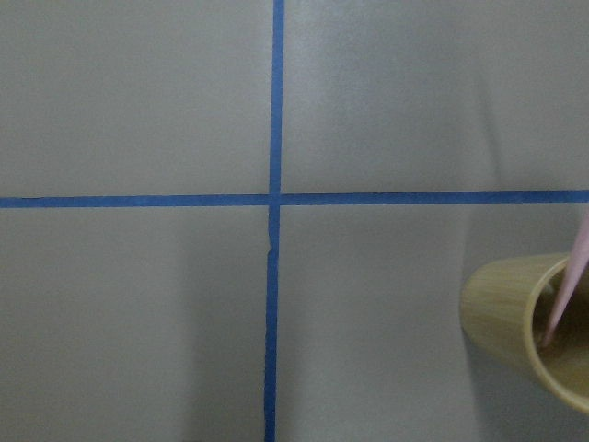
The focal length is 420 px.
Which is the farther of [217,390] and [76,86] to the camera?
[76,86]

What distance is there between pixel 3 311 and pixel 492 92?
0.47 m

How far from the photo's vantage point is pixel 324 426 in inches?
13.81

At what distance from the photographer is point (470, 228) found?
1.147 ft

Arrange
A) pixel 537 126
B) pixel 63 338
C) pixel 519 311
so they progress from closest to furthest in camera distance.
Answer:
pixel 519 311
pixel 537 126
pixel 63 338

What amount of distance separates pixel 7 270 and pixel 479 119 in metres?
0.43

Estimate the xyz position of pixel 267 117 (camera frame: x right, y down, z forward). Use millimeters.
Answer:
(-24, -89, 370)

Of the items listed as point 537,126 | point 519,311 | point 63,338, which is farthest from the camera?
point 63,338

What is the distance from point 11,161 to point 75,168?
63 millimetres

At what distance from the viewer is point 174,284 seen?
369 millimetres

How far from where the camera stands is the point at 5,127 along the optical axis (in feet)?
1.28

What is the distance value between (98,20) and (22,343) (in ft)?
0.98

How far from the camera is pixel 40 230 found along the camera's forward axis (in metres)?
0.38

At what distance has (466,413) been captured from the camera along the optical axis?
341 millimetres

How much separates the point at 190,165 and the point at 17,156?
0.541 feet

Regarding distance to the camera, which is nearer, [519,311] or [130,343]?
[519,311]

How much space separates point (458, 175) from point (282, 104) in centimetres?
16.1

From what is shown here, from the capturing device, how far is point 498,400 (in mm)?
340

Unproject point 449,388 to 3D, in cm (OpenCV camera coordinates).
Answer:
(12.5, 13.7, 34.4)

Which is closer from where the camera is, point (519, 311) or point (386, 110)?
point (519, 311)

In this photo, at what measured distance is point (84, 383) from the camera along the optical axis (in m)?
0.37

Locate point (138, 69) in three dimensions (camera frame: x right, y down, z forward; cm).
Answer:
(-14.1, -13.5, 38.3)

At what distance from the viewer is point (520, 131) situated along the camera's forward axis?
1.149ft
